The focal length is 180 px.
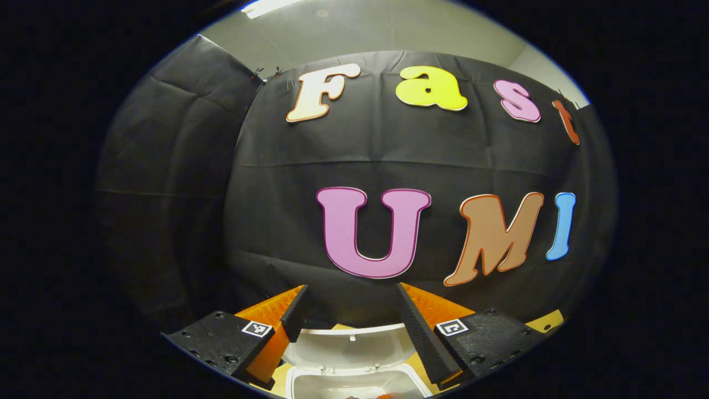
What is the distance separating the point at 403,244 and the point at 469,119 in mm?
453

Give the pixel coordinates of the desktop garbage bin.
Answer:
(357, 382)

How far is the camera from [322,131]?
1.630 feet

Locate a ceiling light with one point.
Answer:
(271,6)

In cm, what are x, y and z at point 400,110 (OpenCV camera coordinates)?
(13.3, -30.2, 43.4)

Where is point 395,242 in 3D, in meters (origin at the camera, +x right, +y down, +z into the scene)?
(0.108, 0.122, 0.442)

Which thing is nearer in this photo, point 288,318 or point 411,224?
point 288,318

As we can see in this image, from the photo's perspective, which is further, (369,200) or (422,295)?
(369,200)

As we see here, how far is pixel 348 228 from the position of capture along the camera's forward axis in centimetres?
47.8

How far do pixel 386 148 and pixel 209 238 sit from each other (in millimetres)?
654

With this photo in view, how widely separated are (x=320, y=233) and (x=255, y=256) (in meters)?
0.281

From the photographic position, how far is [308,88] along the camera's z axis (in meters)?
0.516

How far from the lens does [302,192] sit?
514 millimetres

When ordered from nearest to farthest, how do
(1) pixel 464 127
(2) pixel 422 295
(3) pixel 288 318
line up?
(3) pixel 288 318 < (2) pixel 422 295 < (1) pixel 464 127

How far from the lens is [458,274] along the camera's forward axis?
1.271 ft

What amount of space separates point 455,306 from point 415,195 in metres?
0.357

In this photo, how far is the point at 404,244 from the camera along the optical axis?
0.434 metres

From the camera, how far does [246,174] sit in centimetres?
53.6

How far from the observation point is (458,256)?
15.27 inches
